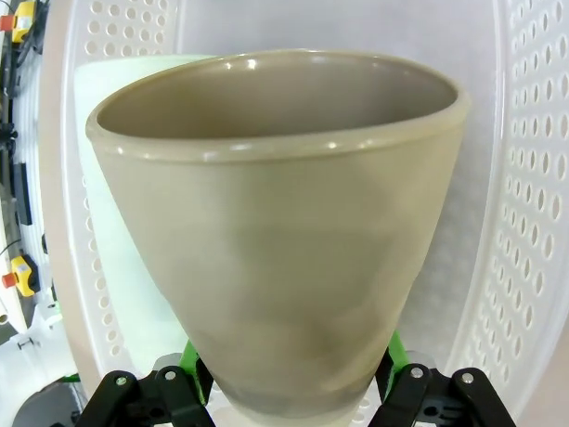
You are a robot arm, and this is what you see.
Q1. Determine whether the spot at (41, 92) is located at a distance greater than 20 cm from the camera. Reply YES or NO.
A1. YES

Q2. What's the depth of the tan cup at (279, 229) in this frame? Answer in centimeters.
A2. About 5.2 cm

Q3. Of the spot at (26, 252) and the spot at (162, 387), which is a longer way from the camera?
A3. The spot at (26, 252)

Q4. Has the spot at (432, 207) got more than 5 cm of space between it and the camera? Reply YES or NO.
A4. YES

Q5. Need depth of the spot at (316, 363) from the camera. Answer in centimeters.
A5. About 7.9 cm

